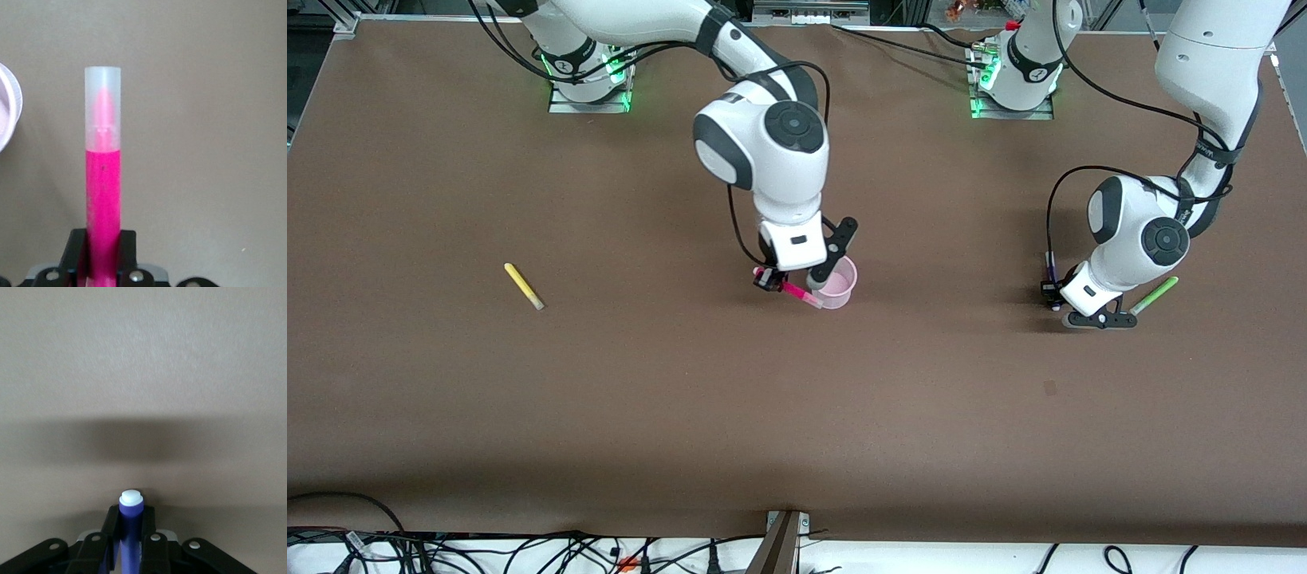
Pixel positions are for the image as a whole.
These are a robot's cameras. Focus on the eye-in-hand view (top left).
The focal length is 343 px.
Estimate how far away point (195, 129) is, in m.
0.380
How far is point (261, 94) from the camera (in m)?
0.393
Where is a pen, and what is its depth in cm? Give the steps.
Position in the image: (103, 180)
Endpoints: (87, 202), (120, 202)
Size in pixels = 120 - 87 = 33 px
True size ≈ 1.5 cm
Depth = focal length × true size / size in pixels = 343 × 1.5 / 33 = 15.6 cm
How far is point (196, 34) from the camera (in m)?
0.366
